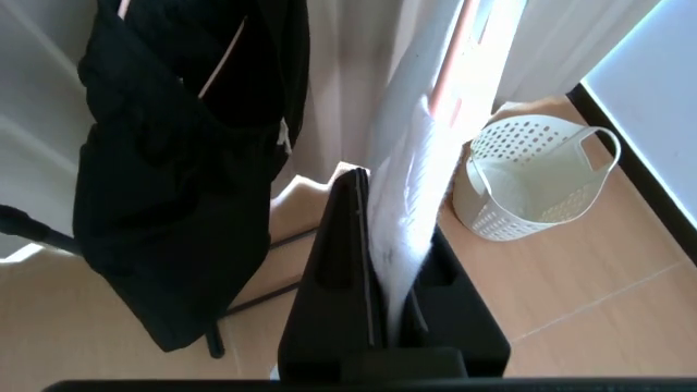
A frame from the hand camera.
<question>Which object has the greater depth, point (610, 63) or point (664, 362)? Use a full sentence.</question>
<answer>Between point (610, 63) and point (664, 362), the more distant from the lens is point (610, 63).</answer>
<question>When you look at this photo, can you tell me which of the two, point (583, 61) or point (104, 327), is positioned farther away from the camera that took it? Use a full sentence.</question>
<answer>Out of point (583, 61) and point (104, 327), the one further from the camera is point (583, 61).</answer>
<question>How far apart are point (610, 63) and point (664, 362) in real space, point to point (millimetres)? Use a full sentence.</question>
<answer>The distance from point (610, 63) to point (664, 362) is 1081 mm.</answer>
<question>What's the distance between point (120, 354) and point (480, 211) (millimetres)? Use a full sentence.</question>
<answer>In the real scene, point (120, 354) and point (480, 211) are separated by 1265 mm, point to point.</answer>
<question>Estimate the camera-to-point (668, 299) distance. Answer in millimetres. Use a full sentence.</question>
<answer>The depth of point (668, 299) is 1212 mm.</answer>
